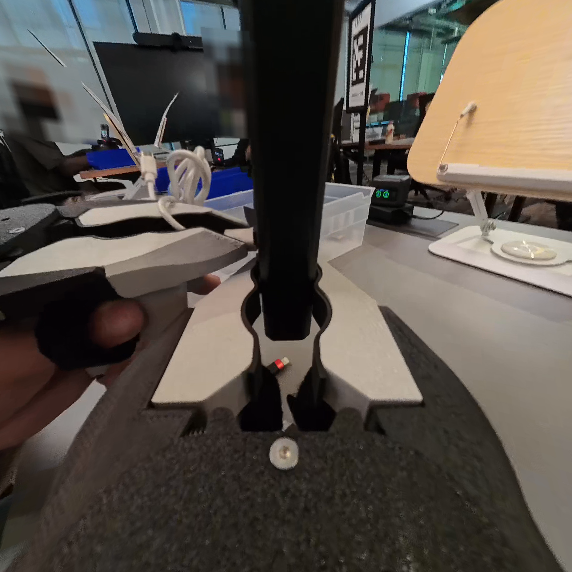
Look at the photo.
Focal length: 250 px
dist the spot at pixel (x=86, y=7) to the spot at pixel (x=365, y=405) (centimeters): 568.7
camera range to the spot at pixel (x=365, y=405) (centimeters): 6.3
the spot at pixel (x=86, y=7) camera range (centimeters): 331.1
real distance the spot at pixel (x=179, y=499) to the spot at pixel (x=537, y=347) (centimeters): 31.6
